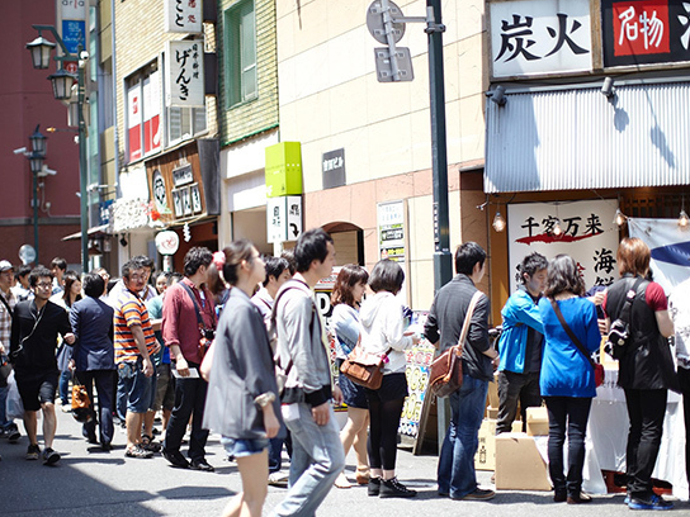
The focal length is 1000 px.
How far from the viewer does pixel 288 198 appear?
17378 mm

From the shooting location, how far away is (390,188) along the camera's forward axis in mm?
14817

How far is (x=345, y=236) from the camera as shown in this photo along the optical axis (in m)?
17.4

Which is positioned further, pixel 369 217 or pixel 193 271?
pixel 369 217

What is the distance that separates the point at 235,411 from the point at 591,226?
25.7 ft

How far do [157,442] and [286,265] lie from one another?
331cm

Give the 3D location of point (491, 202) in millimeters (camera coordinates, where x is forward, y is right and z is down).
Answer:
(12927, 1893, -729)

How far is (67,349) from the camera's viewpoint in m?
13.2

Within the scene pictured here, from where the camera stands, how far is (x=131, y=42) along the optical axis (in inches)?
999

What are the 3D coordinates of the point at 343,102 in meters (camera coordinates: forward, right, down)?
(16.06, -0.03, -2.52)

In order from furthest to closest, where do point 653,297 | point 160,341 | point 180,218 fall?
1. point 180,218
2. point 160,341
3. point 653,297

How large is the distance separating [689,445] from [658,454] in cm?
33

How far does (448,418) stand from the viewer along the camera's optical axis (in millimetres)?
10026

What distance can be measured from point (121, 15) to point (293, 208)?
446 inches

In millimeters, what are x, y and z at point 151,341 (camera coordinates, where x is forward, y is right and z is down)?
(10728, -2086, 896)

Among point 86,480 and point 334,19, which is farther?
point 334,19

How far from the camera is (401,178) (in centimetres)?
1451

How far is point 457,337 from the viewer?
8183 millimetres

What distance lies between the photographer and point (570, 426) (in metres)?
7.87

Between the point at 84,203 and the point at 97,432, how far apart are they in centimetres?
1275

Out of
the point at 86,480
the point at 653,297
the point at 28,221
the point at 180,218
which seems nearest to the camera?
the point at 653,297

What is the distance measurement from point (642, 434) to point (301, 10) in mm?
11487
